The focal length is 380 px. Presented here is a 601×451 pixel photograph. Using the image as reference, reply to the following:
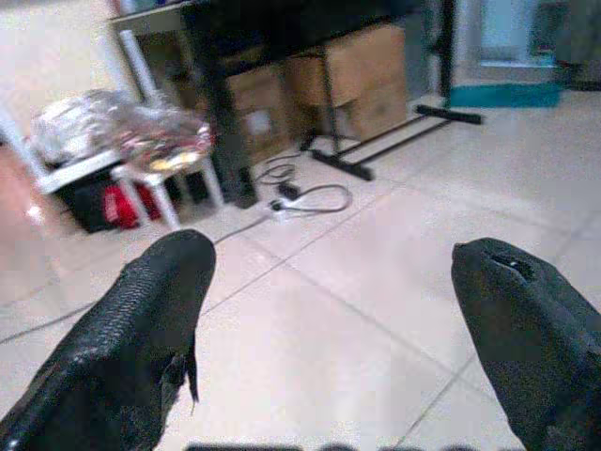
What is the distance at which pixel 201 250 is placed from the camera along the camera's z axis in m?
0.093

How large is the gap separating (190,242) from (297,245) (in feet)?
3.584

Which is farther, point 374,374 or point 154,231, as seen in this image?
point 154,231

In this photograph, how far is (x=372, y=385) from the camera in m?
0.778

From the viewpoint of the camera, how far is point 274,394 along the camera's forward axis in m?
0.799

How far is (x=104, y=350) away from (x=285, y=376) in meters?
0.826

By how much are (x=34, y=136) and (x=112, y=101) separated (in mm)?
388

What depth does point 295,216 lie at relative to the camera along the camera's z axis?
51.76 inches

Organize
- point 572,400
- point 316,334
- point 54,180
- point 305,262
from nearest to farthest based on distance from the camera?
1. point 572,400
2. point 316,334
3. point 305,262
4. point 54,180

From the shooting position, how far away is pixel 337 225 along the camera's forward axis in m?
1.228

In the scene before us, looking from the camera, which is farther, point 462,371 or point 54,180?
point 54,180

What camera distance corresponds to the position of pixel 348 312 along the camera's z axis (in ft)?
3.065

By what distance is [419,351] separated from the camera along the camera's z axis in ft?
2.688

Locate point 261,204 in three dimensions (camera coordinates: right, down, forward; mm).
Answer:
(-165, -78, 1432)

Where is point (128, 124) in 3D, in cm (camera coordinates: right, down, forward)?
(-55.2, -31.3, 118.6)

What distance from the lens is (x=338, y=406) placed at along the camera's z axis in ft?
2.480

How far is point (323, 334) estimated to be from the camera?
898 millimetres

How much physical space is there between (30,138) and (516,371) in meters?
1.694

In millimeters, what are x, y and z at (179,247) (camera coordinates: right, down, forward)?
(-29, 5, 87)

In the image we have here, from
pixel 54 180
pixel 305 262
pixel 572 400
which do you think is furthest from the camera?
pixel 54 180

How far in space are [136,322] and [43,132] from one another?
1.616 m

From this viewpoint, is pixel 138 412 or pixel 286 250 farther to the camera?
pixel 286 250
